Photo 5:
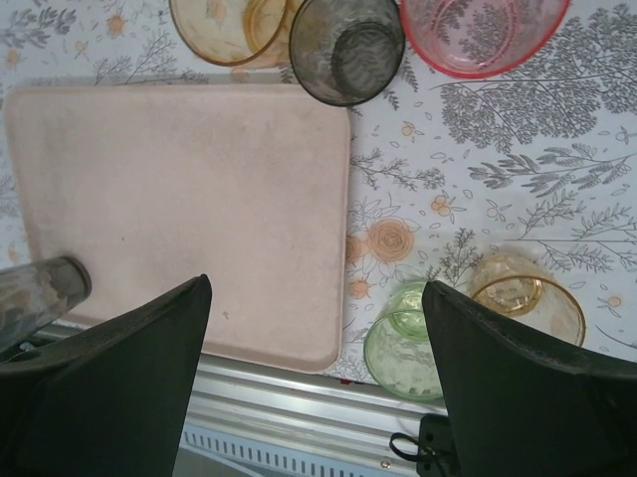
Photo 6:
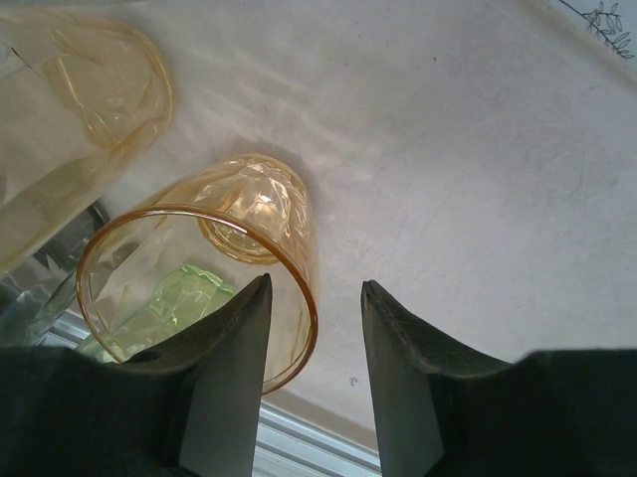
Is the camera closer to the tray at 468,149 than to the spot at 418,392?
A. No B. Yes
A.
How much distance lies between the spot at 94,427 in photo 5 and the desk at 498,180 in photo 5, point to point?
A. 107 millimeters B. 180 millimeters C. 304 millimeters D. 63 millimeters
C.
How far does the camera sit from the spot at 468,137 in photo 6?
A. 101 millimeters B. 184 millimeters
B.
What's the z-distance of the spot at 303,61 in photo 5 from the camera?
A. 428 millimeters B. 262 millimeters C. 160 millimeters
B.
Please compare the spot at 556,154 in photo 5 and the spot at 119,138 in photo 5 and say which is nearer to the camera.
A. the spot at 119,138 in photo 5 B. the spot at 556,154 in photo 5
B.
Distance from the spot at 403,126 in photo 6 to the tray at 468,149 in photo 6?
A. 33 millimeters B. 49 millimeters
A.
